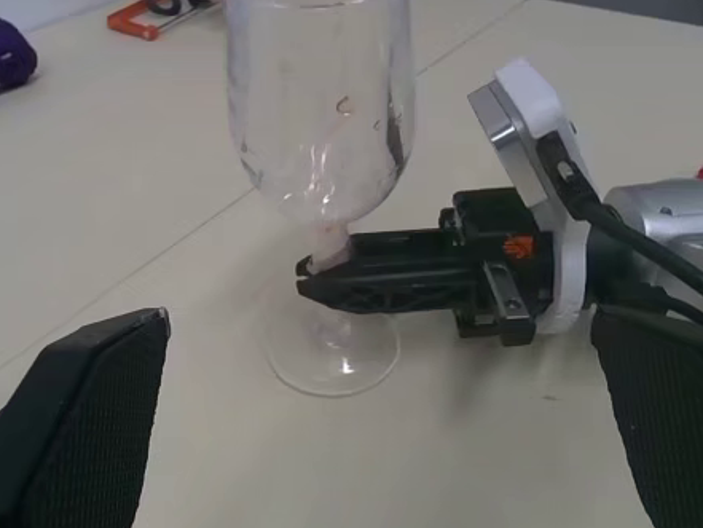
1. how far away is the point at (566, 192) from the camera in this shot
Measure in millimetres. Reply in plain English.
That's 211 mm.
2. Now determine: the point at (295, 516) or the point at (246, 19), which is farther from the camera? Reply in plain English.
The point at (295, 516) is farther.
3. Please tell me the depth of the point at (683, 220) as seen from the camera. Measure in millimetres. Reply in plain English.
Its depth is about 251 mm.
